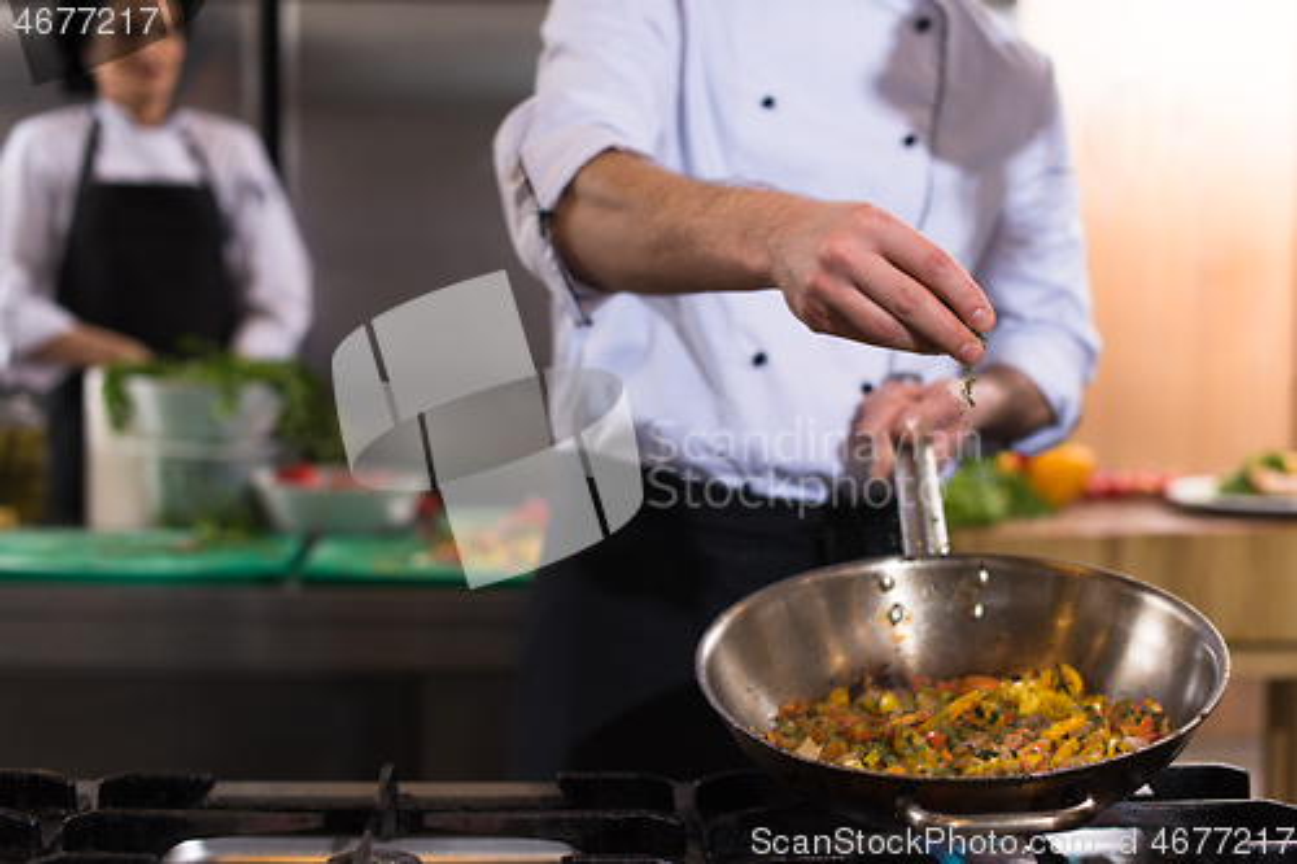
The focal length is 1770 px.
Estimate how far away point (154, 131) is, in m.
2.535
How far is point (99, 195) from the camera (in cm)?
246.9
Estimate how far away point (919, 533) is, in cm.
119.3
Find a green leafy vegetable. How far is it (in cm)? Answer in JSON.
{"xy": [229, 380], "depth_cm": 197.9}
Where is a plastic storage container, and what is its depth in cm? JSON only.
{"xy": [201, 478], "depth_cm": 200.9}
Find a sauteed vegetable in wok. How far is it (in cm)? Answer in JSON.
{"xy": [968, 727], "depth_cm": 111.4}
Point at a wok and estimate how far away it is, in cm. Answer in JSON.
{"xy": [950, 644], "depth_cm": 119.4}
